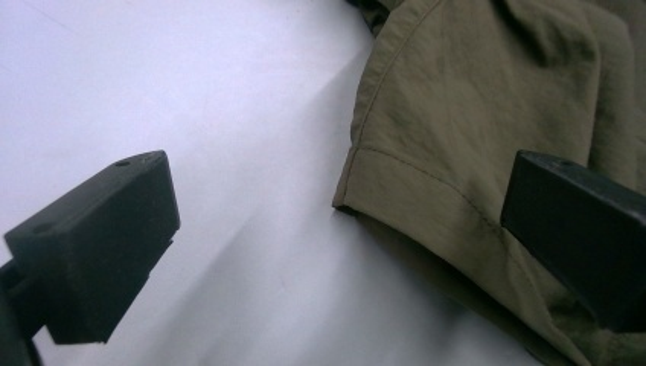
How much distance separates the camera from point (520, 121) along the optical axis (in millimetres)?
135

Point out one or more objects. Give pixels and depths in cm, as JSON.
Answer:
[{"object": "stitched hem", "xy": [425, 199], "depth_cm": 10.0}]

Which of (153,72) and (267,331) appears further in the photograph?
(153,72)

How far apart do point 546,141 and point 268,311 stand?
0.414 feet

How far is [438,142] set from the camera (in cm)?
10.6

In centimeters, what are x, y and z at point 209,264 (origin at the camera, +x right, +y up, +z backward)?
(-3.9, -2.8, -11.3)

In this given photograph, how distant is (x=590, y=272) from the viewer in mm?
65

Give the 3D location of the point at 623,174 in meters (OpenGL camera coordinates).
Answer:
(0.127, 0.004, -0.138)

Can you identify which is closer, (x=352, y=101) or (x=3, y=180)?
(x=3, y=180)

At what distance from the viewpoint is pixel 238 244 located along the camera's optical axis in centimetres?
11.8

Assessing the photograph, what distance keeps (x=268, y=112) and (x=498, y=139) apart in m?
0.096

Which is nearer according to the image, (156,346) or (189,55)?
(156,346)

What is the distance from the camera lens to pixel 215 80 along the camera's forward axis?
15.0cm

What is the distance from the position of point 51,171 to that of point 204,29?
94 mm

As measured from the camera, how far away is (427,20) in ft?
0.414

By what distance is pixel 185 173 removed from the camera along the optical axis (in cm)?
12.7

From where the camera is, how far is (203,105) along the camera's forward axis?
0.142m

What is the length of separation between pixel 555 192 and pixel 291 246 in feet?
0.270
